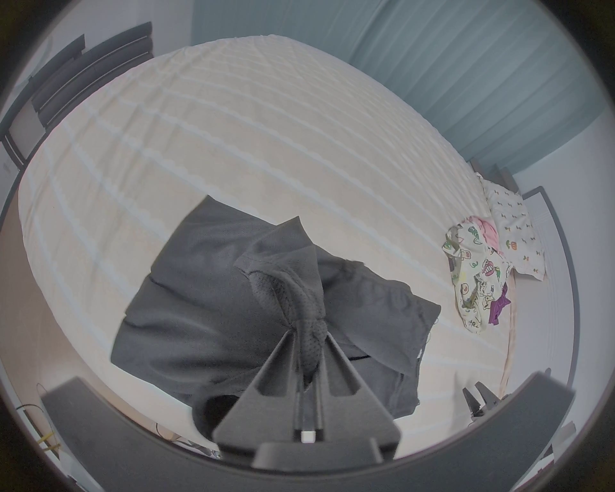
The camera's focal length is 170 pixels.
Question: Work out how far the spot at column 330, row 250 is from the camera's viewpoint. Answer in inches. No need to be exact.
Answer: 9 inches from the camera.

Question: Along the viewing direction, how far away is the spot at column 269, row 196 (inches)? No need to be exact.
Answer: About 9 inches.

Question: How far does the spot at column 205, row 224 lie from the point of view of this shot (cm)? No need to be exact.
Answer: 16 centimeters from the camera.

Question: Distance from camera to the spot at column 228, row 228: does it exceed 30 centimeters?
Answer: no

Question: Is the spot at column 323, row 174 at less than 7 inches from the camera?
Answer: no

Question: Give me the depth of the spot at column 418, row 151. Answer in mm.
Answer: 445 millimeters or so.

